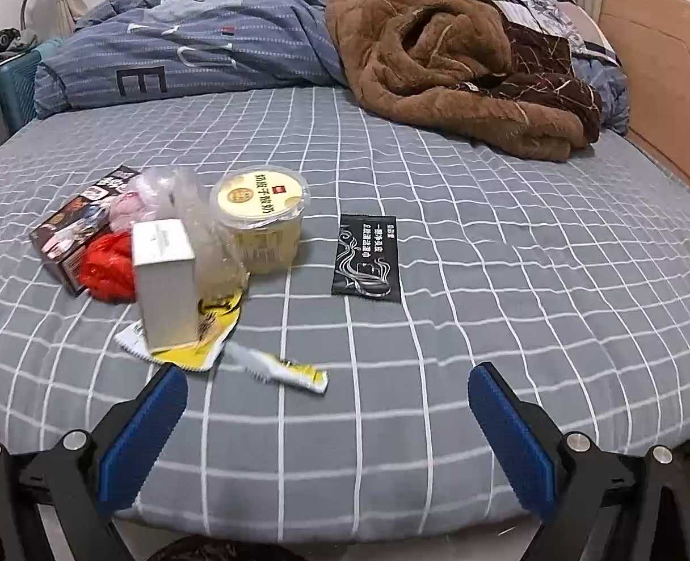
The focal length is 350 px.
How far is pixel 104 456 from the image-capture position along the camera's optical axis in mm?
59

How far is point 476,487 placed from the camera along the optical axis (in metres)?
0.200

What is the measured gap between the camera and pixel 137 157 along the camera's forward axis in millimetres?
489

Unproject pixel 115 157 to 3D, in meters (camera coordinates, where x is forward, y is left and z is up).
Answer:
(0.494, 0.405, 0.217)

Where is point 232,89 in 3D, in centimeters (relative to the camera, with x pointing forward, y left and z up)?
(77.0, 28.6, 48.9)

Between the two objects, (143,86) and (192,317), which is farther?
(143,86)

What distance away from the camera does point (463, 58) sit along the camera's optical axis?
0.624 meters

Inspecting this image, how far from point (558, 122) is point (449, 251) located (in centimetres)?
43.3

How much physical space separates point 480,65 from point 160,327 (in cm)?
80.7

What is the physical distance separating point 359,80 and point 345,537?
78.1cm

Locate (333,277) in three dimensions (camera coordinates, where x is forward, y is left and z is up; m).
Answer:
(0.313, 0.010, 0.002)

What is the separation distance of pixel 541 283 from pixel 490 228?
9.4 centimetres

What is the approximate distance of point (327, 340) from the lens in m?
0.257

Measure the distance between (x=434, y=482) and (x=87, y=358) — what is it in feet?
0.907

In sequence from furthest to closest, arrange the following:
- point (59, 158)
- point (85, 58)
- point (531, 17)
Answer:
1. point (531, 17)
2. point (85, 58)
3. point (59, 158)

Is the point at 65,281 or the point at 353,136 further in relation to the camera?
the point at 353,136

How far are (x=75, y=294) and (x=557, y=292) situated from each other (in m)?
0.491

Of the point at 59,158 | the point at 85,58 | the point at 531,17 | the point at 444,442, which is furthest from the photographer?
the point at 531,17

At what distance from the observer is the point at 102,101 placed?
2.384 feet

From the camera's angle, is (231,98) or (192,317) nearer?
(192,317)

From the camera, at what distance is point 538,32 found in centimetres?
72.1

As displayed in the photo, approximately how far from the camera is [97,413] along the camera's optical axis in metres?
0.194

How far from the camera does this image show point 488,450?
20.9cm
